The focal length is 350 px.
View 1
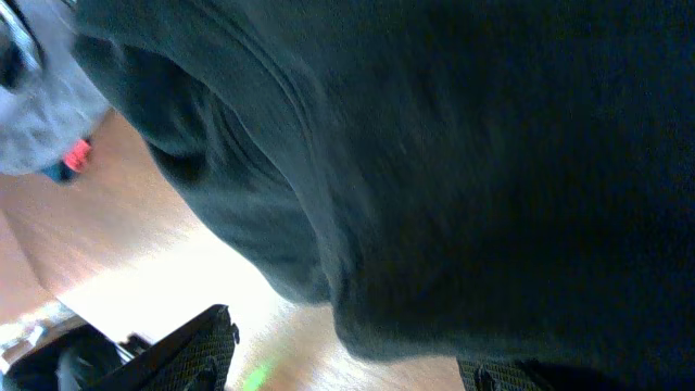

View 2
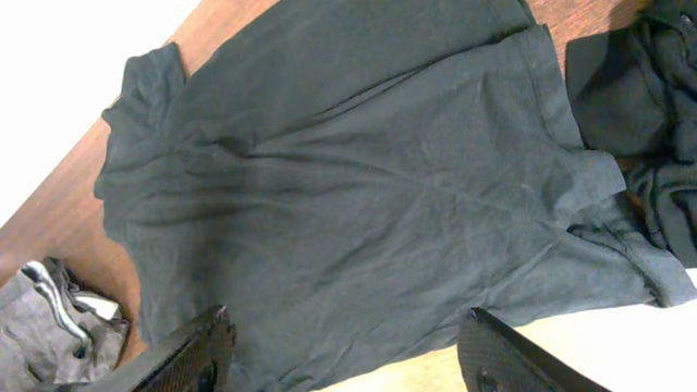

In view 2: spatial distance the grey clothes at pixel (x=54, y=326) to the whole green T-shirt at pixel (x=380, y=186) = 60.6 cm
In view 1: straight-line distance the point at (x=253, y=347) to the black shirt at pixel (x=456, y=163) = 28.2 cm
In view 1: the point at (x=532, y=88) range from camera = 7.8 cm
